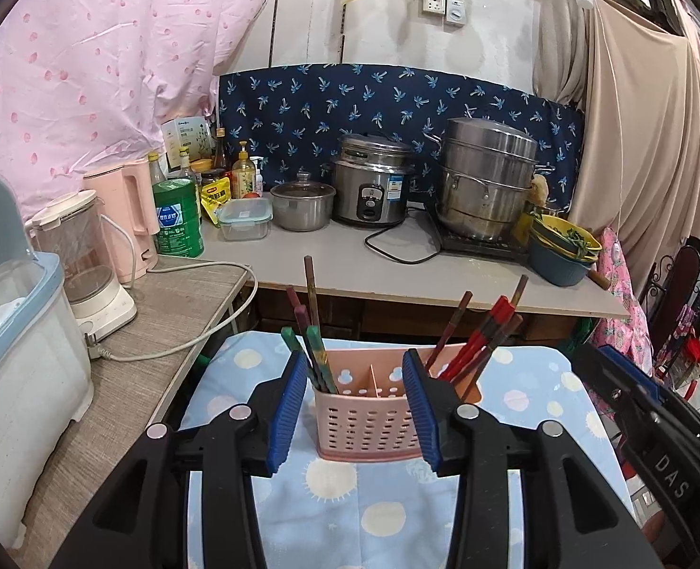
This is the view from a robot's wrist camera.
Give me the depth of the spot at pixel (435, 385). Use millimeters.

approx. 92 millimetres

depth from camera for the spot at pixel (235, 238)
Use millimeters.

approx. 728 millimetres

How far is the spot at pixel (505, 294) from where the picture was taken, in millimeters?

approx. 620 millimetres

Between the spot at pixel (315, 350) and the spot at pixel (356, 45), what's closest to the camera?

the spot at pixel (315, 350)

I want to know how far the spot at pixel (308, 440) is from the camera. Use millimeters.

approx. 343 millimetres

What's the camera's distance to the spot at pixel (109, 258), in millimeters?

approx. 408 millimetres

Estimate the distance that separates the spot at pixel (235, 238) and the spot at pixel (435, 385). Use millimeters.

approx. 735 millimetres

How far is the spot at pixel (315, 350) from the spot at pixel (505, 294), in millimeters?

approx. 580 millimetres

